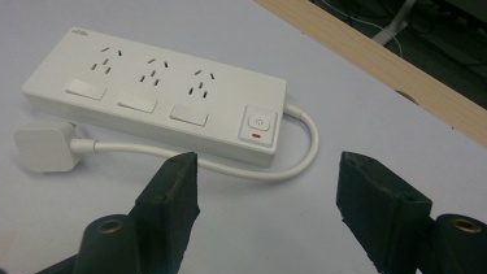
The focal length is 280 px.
- Which of these two is further from the camera: the wooden strip @ (396,74), the white power strip @ (156,98)?
- the wooden strip
- How long is it, the white power strip @ (156,98)? Give it in inches.
- around 8.4 inches
- What's the depth of the white plug @ (42,148) in this frame? Give it in inches.
- around 8.0 inches
